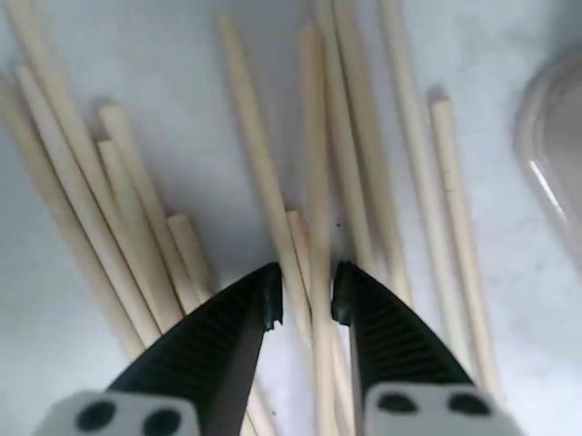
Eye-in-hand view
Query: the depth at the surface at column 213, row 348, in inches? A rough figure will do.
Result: 4 inches
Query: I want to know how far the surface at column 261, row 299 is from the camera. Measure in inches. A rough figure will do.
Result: 5 inches
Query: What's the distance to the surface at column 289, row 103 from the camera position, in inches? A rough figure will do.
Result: 5 inches
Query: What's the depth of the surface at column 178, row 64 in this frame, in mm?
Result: 117 millimeters
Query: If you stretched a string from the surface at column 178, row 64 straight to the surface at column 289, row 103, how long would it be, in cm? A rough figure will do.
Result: 3 centimeters
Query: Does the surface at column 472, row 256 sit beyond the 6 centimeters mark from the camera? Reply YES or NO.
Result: YES
